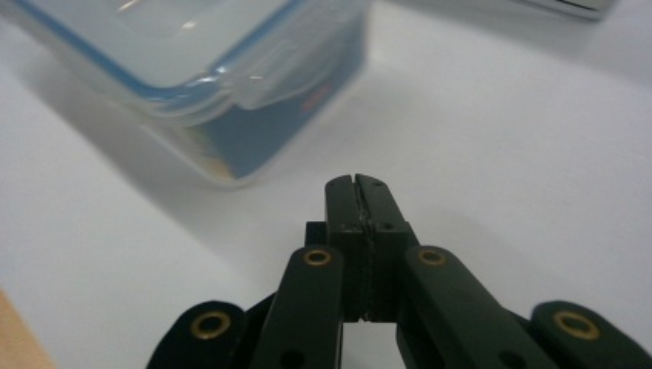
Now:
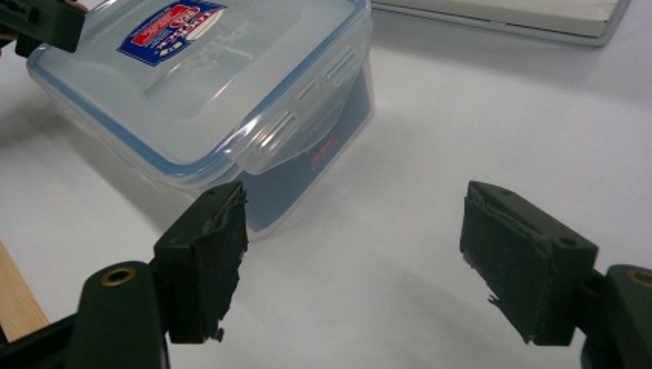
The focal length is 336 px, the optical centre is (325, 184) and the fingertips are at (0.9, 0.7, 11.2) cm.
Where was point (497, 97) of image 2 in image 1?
[494, 60]
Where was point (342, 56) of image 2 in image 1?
out of view
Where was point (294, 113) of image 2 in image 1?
[294, 44]
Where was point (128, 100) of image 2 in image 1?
[95, 12]
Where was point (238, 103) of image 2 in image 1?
[229, 26]
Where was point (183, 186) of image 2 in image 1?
[160, 114]
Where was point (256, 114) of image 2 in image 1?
[252, 40]
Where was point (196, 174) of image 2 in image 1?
[176, 100]
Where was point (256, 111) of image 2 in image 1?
[252, 36]
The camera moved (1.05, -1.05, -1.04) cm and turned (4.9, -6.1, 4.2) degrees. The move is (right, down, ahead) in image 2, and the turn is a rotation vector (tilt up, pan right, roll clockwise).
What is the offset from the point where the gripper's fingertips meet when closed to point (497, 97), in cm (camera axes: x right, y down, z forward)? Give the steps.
Match in image 1: (494, 60)
Lens distortion: small
Corrected for the turn = (494, 60) rotated by (-4.9, 6.1, -4.2) degrees = (526, 72)
Parallax in x = 526 - 497 = 29 px
Pixels from centre = 526 - 325 = 201 px
Depth = (focal length × move right - pixels from centre × move ahead) / parallax = (336 × 1.05 - 201 × (-1.04)) / 29 = (352.8 - (-209.04)) / 29 = 561.84 / 29 = 19.4 cm
Right of the camera = (x - centre x) × depth / focal length = (497 - 325) × 19.4 / 336 = 9.9 cm
Down from the camera = (y - centre y) × depth / focal length = (97 - 184) × 19.4 / 336 = -5.0 cm
From the fingertips = (right, down, depth) - fingertips = (9.9, -5.0, 19.4) - (0.9, 0.7, 11.2) = (9.0, -5.7, 8.2) cm
Would closing now pinch that exact spot? no
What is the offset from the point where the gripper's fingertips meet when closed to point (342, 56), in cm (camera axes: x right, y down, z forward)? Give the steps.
Match in image 1: out of view, so can't triangulate
Estimated depth ≈ 14.3 cm
Right of the camera = (x - centre x) × depth / focal length = (342 - 325) × 14.3 / 336 = 0.7 cm
Down from the camera = (y - centre y) × depth / focal length = (56 - 184) × 14.3 / 336 = -5.4 cm
From the fingertips = (right, down, depth) - fingertips = (0.7, -5.4, 14.3) - (0.9, 0.7, 11.2) = (-0.2, -6.1, 3.1) cm
Would closing now pinch that exact spot? no
